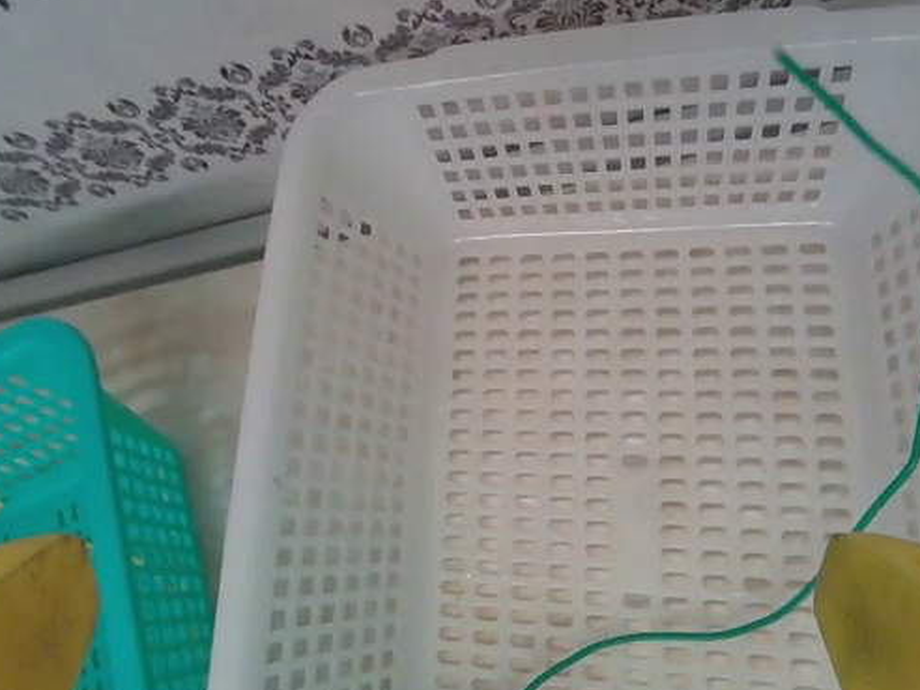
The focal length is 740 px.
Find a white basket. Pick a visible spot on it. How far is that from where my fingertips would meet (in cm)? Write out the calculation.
Where the fingertips would meet: pixel (457, 570), depth ≈ 9.3 cm
White basket: pixel (595, 307), depth ≈ 34.3 cm
Forward = object depth - fingertip depth = 34.3 - 9.3 = 25.0 cm
Right of the fingertips ≈ 6.6 cm
Down from the fingertips ≈ -2.8 cm
Distance = sqrt(forward^2 + right^2 + down^2) = sqrt(25.0^2 + 6.6^2 + (-2.8)^2) = 26.0 cm
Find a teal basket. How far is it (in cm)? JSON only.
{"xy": [10, 419], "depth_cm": 34.7}
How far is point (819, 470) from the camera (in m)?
0.30
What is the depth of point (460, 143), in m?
0.32
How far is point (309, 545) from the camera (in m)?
0.27
